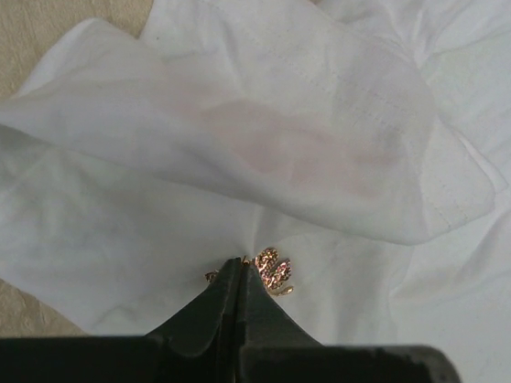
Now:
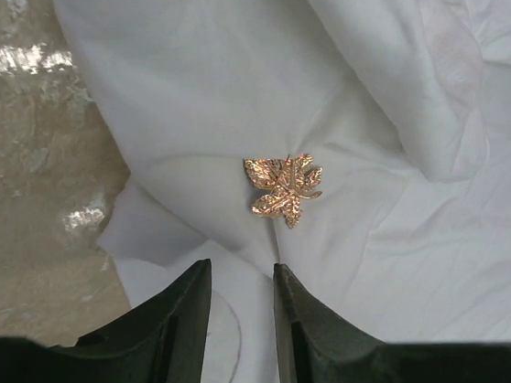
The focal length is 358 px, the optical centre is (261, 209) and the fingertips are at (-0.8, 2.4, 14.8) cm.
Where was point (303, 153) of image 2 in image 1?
[263, 249]
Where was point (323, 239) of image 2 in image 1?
[333, 321]
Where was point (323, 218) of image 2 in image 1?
[323, 300]
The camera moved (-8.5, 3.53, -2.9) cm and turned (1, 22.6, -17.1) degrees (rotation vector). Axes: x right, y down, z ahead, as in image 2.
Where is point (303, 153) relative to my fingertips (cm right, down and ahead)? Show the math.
Match in image 1: (263, 249)
Lens distortion: small
Corrected for the turn = (263, 249) rotated by (-1, -22.6, 17.1) degrees = (102, 235)
Shift in x = 102 - 303 = -201 px
Pixels from centre = 102 - 261 = -159 px
Depth = (focal length * move right - pixels from centre * move ahead) / shift = (358 * (-8.5) - (-159) * (-2.9)) / (-201) = (-3043 - 461.1) / (-201) = -3504.1 / (-201) = 17.4 cm
Right of the camera = (x - centre x) * depth / focal length = (303 - 261) * 17.4 / 358 = 2.0 cm
Down from the camera = (y - centre y) * depth / focal length = (153 - 209) * 17.4 / 358 = -2.7 cm
From the fingertips = (right, down, depth) - fingertips = (2.0, -2.7, 17.4) - (-0.8, 2.4, 14.8) = (2.8, -5.1, 2.6) cm
Is that point where the fingertips would close? no
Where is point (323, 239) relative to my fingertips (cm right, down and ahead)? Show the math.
Match in image 1: (333, 321)
Lens distortion: small
Corrected for the turn = (333, 321) rotated by (-1, -22.6, 17.1) degrees = (154, 325)
Shift in x = 154 - 323 = -169 px
Pixels from centre = 154 - 261 = -107 px
Depth = (focal length * move right - pixels from centre * move ahead) / shift = (358 * (-8.5) - (-107) * (-2.9)) / (-169) = (-3043 - 310.3) / (-169) = -3353.3 / (-169) = 19.8 cm
Right of the camera = (x - centre x) * depth / focal length = (323 - 261) * 19.8 / 358 = 3.4 cm
Down from the camera = (y - centre y) * depth / focal length = (239 - 209) * 19.8 / 358 = 1.7 cm
From the fingertips = (right, down, depth) - fingertips = (3.4, 1.7, 19.8) - (-0.8, 2.4, 14.8) = (4.2, -0.7, 5.0) cm
Is that point where the fingertips would close? no
